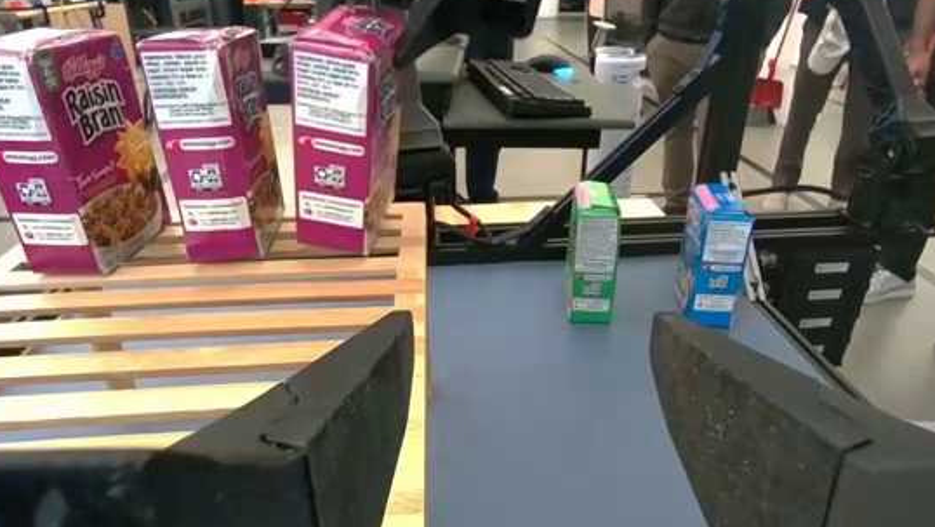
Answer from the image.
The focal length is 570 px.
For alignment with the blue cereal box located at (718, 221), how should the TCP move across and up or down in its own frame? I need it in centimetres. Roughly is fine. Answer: Aligning the claw with the blue cereal box located at (718, 221) in the tool frame takes 20 centimetres right and 10 centimetres down.
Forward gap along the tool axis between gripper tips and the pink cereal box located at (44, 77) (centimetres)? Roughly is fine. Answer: 18 centimetres ahead.
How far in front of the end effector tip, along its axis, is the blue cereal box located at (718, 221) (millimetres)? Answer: Approx. 379 millimetres.
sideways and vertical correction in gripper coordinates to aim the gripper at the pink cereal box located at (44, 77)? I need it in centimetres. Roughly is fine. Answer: The in-plane displacement from the gripper axis to the pink cereal box located at (44, 77) amounts to 22 centimetres left and 4 centimetres up.
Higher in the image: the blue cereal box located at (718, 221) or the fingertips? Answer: The blue cereal box located at (718, 221) is higher in the image.
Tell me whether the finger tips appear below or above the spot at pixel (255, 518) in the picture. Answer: In the picture, the finger tips are above the spot at pixel (255, 518).
